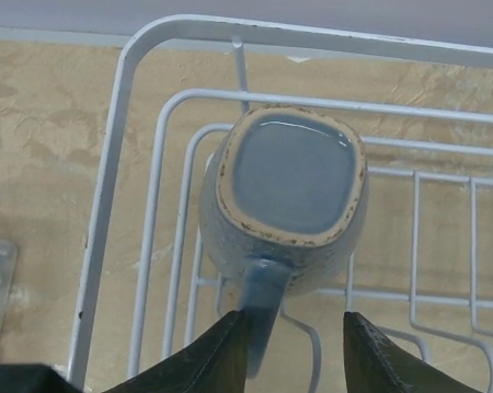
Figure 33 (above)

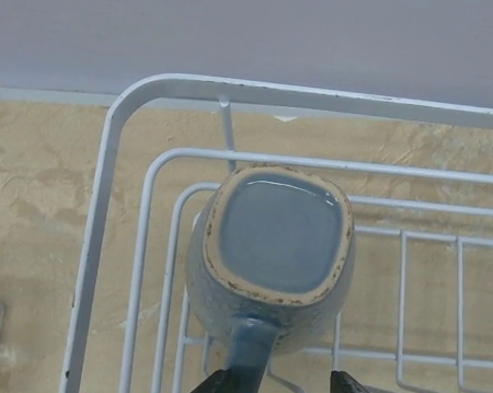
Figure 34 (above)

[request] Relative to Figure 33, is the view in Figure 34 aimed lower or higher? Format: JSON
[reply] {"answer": "higher"}
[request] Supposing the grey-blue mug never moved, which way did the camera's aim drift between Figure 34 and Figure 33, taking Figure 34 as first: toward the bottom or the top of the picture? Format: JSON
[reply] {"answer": "the bottom"}
